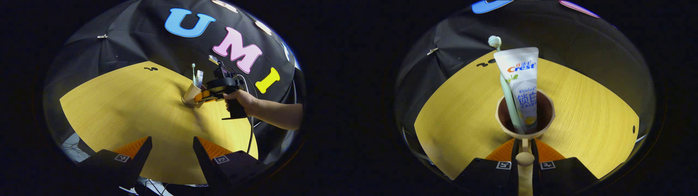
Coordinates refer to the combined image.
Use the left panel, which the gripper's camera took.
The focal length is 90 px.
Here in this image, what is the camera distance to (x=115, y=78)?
1.107 feet

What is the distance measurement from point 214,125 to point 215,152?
1.022 ft

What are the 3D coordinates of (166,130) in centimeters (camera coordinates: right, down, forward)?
(-2.2, 10.8, 25.7)

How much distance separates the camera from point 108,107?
0.717 feet

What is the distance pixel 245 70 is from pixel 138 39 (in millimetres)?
872

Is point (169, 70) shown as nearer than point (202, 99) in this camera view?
No

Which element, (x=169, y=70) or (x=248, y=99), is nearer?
(x=248, y=99)

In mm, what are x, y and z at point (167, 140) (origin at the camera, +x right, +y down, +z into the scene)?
(-19, 132, 230)

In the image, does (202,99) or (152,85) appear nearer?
(202,99)

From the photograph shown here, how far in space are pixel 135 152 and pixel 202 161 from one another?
0.090 m

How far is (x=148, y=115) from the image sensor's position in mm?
278

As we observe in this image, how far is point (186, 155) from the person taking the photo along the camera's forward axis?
0.676ft

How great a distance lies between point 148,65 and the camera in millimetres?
601

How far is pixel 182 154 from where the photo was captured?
0.675ft

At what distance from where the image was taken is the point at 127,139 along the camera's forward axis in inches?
7.15

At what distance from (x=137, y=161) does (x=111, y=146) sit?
5.40 inches

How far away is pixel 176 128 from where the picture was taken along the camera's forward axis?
0.912 feet
